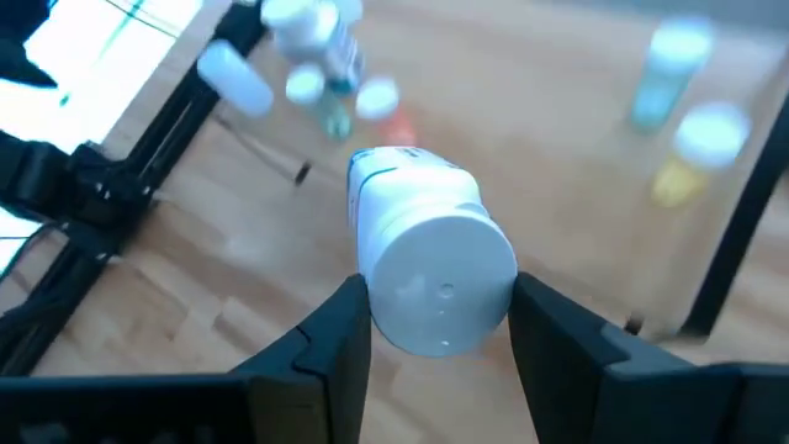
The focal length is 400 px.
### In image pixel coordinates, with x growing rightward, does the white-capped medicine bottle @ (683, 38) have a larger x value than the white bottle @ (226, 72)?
yes

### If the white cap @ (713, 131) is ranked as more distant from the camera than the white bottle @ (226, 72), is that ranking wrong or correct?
wrong

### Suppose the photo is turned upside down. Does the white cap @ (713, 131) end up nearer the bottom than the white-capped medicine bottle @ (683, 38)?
no

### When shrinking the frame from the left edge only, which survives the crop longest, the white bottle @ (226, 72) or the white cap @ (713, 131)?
the white cap

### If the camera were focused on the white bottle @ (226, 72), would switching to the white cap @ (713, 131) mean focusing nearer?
yes

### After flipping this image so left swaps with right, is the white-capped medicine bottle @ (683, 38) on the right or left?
left

